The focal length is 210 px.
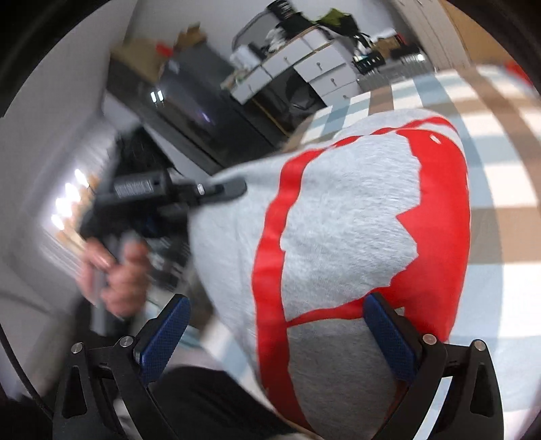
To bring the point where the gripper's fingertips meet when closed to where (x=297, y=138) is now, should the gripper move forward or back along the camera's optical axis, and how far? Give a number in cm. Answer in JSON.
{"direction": "forward", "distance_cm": 39.6}

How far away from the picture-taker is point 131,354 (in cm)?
5.6

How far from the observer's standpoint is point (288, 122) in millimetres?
1729

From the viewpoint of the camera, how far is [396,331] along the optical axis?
7.2 cm

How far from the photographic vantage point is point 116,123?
2073 mm

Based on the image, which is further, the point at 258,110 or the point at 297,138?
the point at 258,110

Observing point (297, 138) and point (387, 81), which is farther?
point (387, 81)

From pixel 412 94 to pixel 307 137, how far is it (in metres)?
0.285

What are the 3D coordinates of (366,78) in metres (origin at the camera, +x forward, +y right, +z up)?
(0.799, 0.479, 0.818)

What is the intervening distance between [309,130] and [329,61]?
36.60 inches

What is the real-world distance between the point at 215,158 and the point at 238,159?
14.28 inches

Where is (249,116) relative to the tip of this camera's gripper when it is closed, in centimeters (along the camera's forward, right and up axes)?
(149.2, -23.3, 106.8)

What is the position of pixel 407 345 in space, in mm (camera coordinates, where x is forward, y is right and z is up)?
(63, 53, -45)

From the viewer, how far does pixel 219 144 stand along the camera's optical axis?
2.149 metres

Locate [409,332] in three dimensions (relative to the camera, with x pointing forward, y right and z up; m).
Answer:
(0.069, 0.058, -0.042)

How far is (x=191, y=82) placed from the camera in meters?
1.347

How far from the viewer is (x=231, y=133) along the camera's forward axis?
1905 millimetres

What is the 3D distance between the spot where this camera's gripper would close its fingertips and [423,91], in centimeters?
45.5

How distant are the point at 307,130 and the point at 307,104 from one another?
115.6cm

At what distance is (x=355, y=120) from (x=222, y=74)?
5.472 ft

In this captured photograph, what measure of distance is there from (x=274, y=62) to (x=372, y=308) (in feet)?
4.979

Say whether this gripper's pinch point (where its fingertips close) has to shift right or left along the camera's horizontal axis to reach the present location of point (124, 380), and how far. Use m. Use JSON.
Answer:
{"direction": "left", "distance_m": 0.050}

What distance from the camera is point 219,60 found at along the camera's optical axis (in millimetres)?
1361

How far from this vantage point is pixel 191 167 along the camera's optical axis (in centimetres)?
273.2

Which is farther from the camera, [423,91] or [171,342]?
[423,91]

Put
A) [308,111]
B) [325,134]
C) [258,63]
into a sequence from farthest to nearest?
1. [308,111]
2. [258,63]
3. [325,134]

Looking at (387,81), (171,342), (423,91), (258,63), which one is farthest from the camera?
(258,63)
